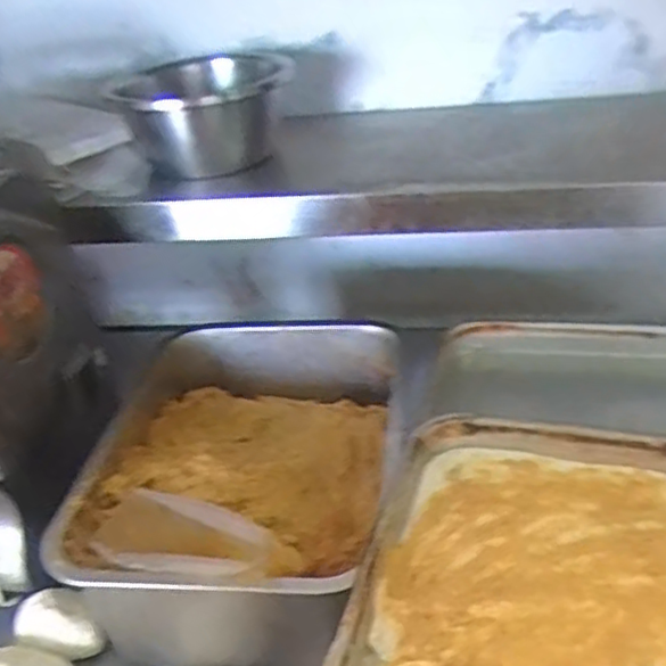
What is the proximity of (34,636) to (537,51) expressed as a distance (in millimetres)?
815

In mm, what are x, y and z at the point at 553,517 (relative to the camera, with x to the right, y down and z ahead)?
(146, 122, 507)

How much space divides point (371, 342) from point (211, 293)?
0.361 meters

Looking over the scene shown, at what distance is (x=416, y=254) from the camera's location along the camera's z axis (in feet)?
3.426

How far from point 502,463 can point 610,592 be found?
125 mm

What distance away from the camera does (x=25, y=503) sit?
632 mm

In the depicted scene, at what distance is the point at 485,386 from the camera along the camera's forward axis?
0.715m

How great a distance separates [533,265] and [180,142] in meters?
0.521

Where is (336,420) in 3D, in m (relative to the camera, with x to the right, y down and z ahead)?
(0.003, 0.089, 0.775)

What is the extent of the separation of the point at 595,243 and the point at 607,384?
391 millimetres

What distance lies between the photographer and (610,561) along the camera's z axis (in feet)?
1.545

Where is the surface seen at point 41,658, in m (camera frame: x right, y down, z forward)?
(-0.238, 0.266, 0.618)

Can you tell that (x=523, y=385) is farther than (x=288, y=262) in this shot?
No

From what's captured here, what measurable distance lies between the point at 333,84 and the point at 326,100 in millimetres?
23

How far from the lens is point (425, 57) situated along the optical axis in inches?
50.15

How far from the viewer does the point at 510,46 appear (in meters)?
0.918

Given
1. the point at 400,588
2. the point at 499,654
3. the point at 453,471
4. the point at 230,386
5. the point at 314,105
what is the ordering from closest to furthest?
1. the point at 499,654
2. the point at 400,588
3. the point at 453,471
4. the point at 230,386
5. the point at 314,105

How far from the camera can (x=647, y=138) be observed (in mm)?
739

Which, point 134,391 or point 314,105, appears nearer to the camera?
point 134,391

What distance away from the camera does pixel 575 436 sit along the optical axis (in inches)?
21.86

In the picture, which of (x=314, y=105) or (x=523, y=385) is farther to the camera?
(x=314, y=105)

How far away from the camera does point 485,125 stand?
0.890m

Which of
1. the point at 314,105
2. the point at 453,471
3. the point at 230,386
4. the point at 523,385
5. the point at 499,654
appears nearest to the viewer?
the point at 499,654
